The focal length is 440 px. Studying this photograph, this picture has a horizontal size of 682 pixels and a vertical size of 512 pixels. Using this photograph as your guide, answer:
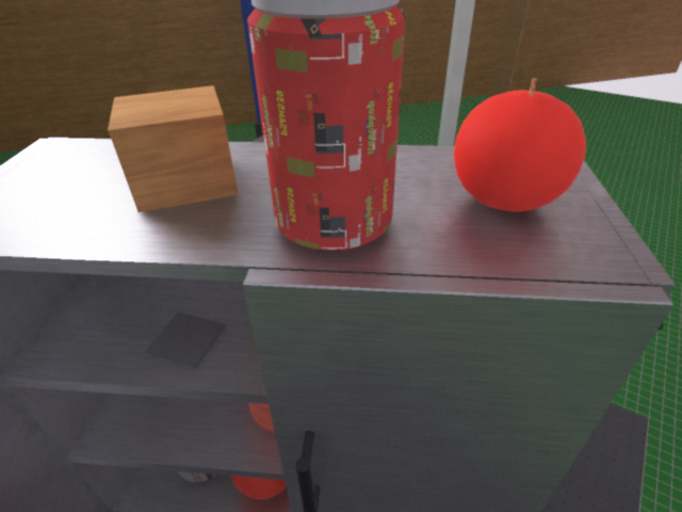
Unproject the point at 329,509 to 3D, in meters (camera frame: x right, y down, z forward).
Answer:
(-0.011, 0.253, 0.442)

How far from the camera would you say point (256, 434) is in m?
0.47

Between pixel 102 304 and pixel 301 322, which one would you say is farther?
pixel 102 304

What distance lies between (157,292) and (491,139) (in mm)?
348

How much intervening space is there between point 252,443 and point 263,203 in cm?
27.5

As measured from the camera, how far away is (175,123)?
0.29 metres

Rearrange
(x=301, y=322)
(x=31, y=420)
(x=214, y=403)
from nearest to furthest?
(x=301, y=322) → (x=31, y=420) → (x=214, y=403)

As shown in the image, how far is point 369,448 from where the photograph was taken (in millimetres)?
360

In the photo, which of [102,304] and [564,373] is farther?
[102,304]

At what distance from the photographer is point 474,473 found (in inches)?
14.56

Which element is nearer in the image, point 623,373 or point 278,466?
point 623,373

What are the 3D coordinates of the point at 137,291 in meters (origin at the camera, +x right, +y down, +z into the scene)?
(-0.206, 0.036, 0.448)

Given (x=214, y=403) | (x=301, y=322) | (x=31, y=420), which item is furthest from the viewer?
(x=214, y=403)

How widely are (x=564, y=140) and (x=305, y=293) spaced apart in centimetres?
17.5

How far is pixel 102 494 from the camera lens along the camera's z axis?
51.9 cm

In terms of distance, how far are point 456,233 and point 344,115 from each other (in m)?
0.12

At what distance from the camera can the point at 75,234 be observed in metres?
0.30

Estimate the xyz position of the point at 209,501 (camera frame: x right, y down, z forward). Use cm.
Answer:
(-16.2, 30.3, 54.5)

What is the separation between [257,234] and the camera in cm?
29.3

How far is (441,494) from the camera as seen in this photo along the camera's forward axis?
40.0 centimetres

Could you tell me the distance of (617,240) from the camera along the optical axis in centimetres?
28.0

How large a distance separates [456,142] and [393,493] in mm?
316

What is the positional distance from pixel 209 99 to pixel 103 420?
37.6cm
